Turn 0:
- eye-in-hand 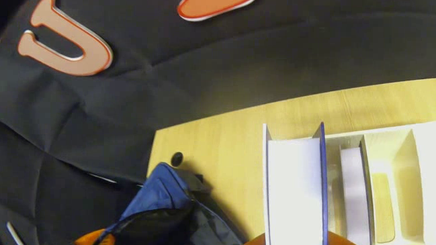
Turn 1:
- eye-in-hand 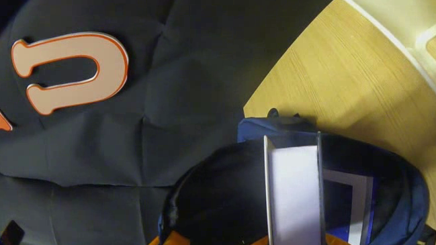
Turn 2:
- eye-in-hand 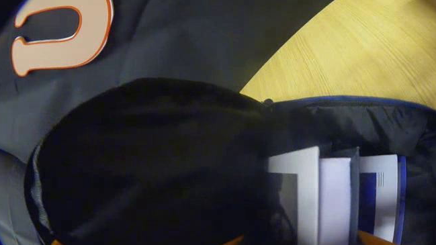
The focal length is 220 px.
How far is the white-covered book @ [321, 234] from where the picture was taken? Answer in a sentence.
The camera is separated from the white-covered book @ [321, 234] by 3.6 inches.

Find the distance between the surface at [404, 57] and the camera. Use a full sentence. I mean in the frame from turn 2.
The camera's distance to the surface at [404, 57] comes out to 7.9 inches.

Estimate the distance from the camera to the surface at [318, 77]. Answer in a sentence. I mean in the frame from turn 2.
The camera sees the surface at [318, 77] at a depth of 13.7 inches.

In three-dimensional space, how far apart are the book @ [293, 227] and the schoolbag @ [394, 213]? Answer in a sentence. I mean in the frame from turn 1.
The book @ [293, 227] and the schoolbag @ [394, 213] sit about 8.0 inches from each other.

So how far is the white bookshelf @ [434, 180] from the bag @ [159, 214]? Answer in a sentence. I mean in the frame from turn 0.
The white bookshelf @ [434, 180] and the bag @ [159, 214] sit about 20.1 inches from each other.

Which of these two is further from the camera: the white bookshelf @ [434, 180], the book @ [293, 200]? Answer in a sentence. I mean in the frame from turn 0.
Of the pair the white bookshelf @ [434, 180] and the book @ [293, 200], the one farther out is the white bookshelf.

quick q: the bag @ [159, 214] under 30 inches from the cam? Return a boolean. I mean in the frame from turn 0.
true

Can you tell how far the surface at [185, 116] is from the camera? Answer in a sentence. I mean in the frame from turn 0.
Along the camera's viewing axis, the surface at [185, 116] is 26.9 inches out.

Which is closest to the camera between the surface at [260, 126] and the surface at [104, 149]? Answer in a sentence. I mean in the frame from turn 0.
Checking the surface at [260, 126] against the surface at [104, 149], the one with less depth is the surface at [260, 126].

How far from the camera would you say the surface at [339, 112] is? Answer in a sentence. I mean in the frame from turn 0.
The surface at [339, 112] lies at roughly 19.8 inches from the camera.

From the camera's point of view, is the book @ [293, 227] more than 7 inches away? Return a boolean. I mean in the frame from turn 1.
false

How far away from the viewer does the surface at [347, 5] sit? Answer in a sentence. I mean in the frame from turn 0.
The surface at [347, 5] appears at a camera distance of 9.4 inches.

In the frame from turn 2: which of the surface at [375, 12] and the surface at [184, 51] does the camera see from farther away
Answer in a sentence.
Between the surface at [375, 12] and the surface at [184, 51], the object deeper in the scene is the surface at [184, 51].

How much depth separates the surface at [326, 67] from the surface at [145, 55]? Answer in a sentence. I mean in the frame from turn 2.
The surface at [145, 55] is more remote from the camera than the surface at [326, 67] by 4.2 inches.

